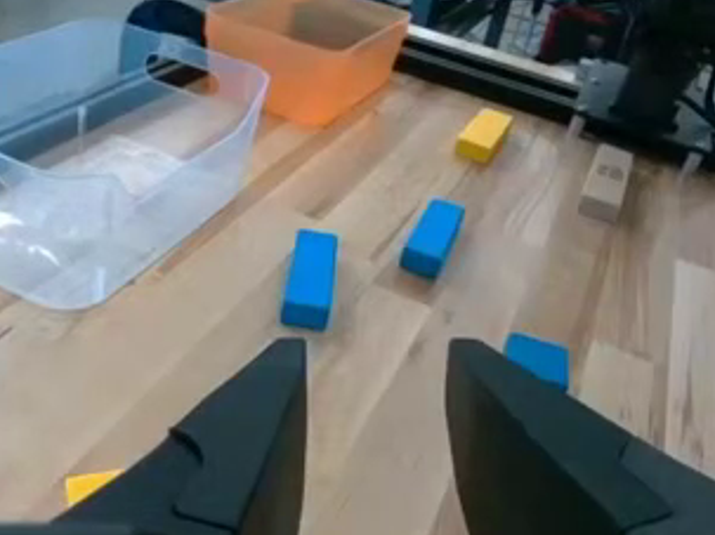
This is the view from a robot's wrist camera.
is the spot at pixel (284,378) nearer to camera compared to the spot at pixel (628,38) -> yes
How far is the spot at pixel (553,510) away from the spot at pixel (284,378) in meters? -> 0.033
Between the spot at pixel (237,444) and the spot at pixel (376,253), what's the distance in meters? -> 0.406
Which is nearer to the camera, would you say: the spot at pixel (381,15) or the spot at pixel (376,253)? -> spot at pixel (376,253)
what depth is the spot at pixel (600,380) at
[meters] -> 0.417
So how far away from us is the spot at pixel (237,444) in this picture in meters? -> 0.073
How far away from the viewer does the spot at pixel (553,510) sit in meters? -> 0.074
